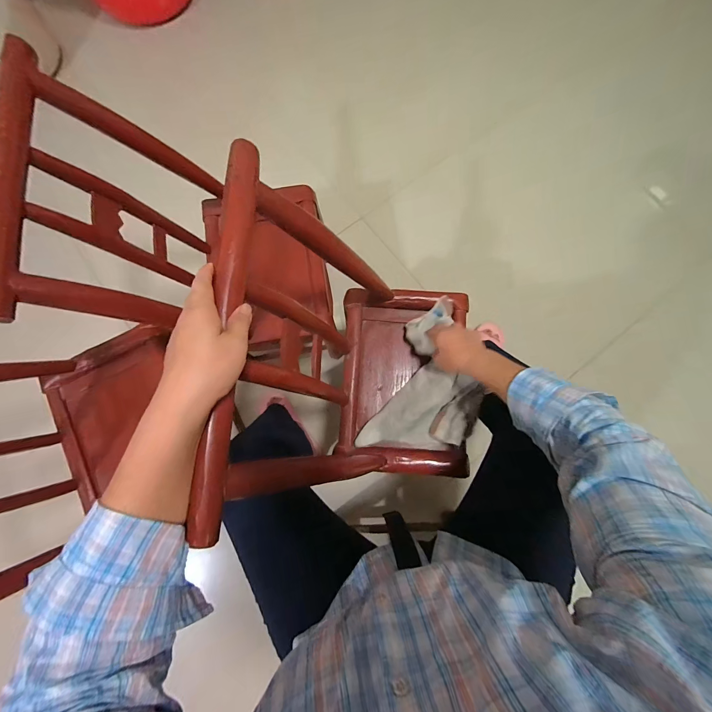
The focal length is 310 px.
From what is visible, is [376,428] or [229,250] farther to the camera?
[376,428]

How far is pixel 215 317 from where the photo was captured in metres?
0.28

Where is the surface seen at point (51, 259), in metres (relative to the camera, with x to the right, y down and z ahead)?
(-0.905, -0.287, 0.927)

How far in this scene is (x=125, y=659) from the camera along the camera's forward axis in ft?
0.72

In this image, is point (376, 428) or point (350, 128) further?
point (350, 128)

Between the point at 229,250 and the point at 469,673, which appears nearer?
the point at 469,673

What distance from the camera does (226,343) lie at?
276 mm

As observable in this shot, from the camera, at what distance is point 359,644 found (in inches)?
9.13

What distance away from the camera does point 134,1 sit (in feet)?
3.71

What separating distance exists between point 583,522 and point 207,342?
35.7cm

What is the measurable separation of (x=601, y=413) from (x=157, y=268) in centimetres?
69.4

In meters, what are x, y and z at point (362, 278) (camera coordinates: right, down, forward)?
(0.011, -0.133, 0.533)

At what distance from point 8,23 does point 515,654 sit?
2.02 metres

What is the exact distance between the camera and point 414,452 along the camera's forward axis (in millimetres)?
599

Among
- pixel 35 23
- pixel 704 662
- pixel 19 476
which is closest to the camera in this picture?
pixel 704 662

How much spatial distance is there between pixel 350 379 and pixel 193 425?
396 mm

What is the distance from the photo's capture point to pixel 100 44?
1211 millimetres

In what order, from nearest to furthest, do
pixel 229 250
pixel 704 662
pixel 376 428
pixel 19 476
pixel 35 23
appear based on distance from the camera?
pixel 704 662, pixel 229 250, pixel 376 428, pixel 19 476, pixel 35 23

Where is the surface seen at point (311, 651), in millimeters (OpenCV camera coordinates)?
(-36, 238, 251)

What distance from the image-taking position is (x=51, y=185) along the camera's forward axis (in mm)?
418

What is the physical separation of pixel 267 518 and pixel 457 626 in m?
0.35

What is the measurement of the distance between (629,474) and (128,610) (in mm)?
399

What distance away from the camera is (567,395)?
376 millimetres
